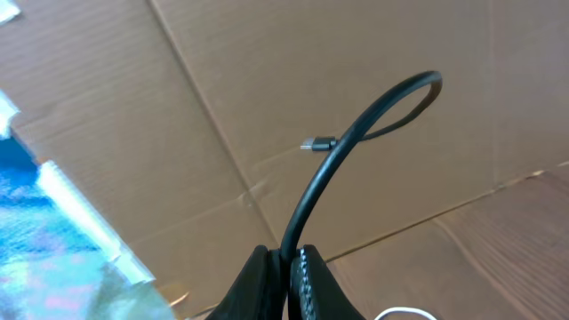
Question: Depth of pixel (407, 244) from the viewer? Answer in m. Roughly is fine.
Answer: 0.47 m

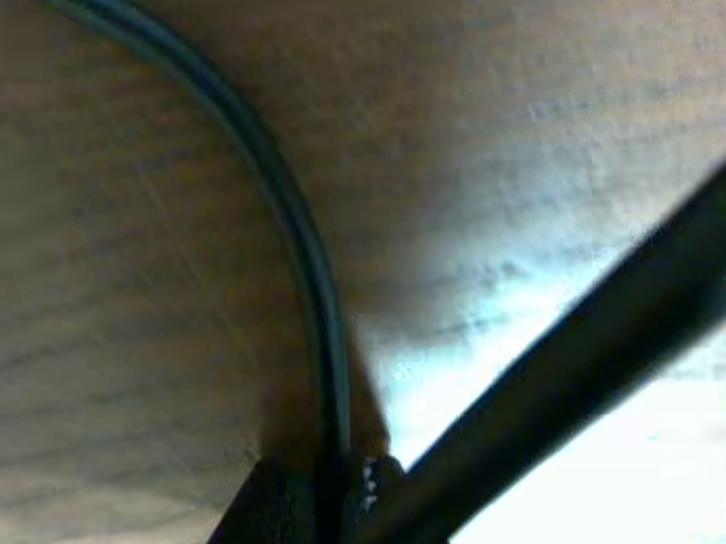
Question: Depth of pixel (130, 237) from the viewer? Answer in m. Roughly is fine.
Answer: 0.08 m

